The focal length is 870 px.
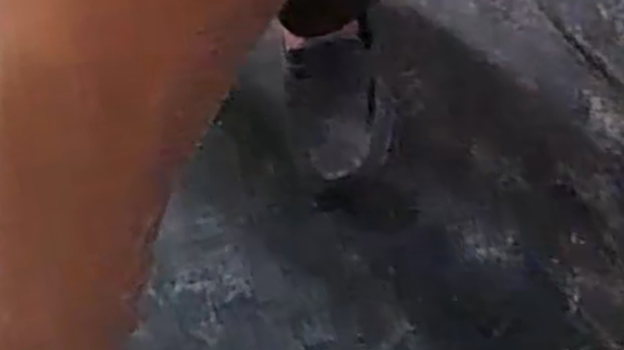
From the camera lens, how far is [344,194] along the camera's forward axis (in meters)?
0.839

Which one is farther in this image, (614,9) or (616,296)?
(614,9)

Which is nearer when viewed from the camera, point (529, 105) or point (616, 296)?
point (616, 296)

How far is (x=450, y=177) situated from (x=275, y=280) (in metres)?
0.197

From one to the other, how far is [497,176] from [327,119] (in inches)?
6.97

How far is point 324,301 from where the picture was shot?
0.808 metres

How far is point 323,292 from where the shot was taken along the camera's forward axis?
810 mm

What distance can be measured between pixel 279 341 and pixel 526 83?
1.183 ft

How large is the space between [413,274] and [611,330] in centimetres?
18.4

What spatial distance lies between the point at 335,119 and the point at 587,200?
254 mm

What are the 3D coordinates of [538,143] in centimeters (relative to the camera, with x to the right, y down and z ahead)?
(22.6, -3.2, 86.0)

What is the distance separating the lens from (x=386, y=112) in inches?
33.14

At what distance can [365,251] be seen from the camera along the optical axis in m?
0.829

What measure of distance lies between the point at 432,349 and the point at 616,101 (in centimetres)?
30.1

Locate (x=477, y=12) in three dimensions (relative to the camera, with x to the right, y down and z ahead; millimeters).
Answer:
(180, -176, 926)

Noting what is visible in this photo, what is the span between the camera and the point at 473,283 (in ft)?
2.675

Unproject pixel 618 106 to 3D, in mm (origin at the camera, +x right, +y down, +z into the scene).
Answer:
(300, -67, 841)

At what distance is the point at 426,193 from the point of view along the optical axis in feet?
2.771

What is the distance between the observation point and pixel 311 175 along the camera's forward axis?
83.5 centimetres

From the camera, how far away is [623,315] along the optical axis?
0.795 m
